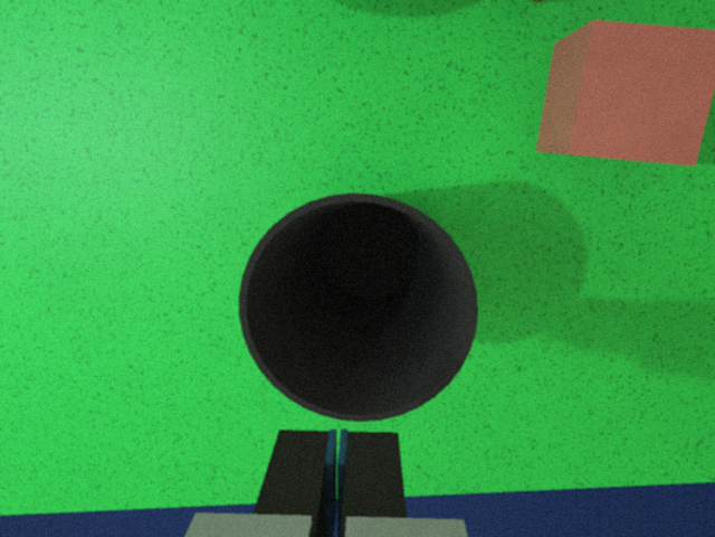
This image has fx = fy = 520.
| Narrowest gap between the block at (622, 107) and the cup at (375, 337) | 3 inches |
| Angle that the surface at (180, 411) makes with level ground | 0° |
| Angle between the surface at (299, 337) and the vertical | 7° |
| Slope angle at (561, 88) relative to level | 90° |
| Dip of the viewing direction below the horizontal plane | 76° |
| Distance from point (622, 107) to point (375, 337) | 6 inches |
